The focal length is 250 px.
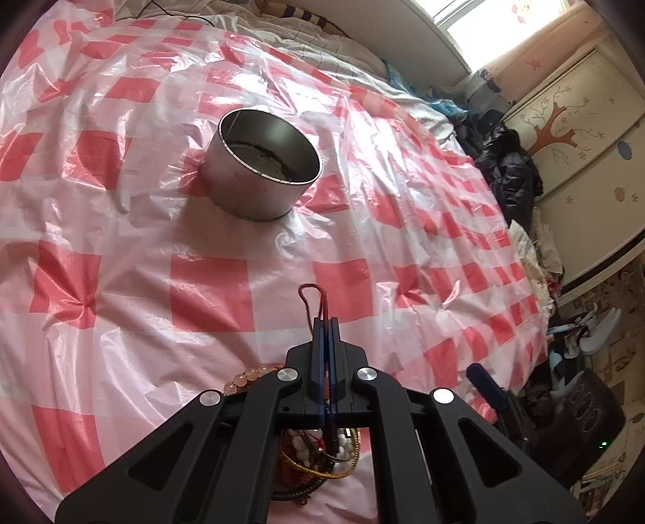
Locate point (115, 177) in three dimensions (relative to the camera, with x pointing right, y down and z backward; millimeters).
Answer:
(-162, -68, -138)

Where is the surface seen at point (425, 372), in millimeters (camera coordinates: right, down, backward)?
(104, 109, -213)

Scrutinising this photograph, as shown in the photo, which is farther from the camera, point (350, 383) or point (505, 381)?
point (505, 381)

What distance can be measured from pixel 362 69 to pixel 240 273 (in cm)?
91.5

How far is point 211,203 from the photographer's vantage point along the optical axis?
0.185m

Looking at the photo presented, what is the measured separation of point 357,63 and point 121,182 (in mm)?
911

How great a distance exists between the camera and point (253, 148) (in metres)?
0.234

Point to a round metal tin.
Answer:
(262, 169)

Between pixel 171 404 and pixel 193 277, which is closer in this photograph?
pixel 171 404

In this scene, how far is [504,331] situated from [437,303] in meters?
0.184

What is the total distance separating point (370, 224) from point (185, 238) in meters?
0.198

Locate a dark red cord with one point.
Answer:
(312, 294)

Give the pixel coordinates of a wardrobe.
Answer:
(584, 133)

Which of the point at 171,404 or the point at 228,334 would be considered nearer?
the point at 171,404

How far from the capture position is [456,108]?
35.75 inches

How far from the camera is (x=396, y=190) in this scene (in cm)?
35.7

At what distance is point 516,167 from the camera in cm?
73.4

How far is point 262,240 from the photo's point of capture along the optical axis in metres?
0.198

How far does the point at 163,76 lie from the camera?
0.195 meters

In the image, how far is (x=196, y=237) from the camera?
0.165 meters
